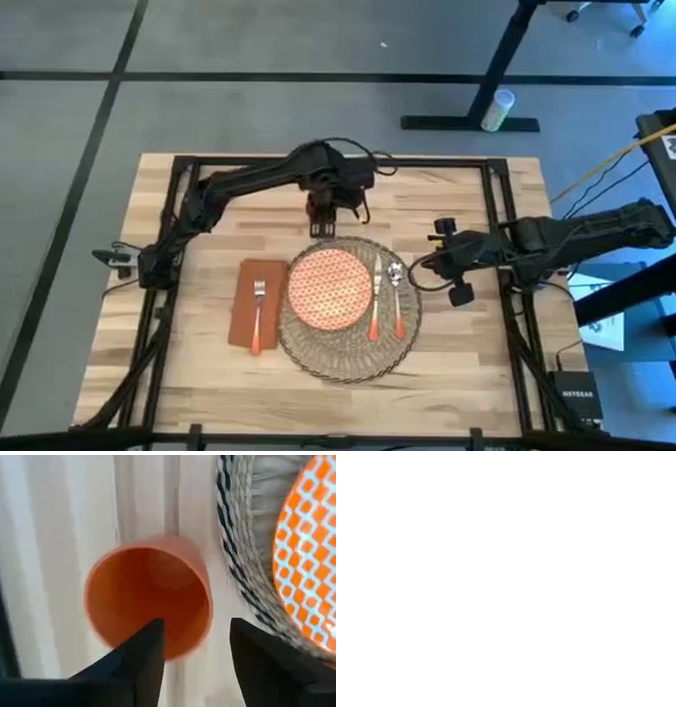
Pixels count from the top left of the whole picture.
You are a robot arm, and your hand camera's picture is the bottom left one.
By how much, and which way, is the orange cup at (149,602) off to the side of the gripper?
Close to 0.028 m to the left.
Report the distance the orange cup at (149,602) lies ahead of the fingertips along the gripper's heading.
That'd be 0.075 m.
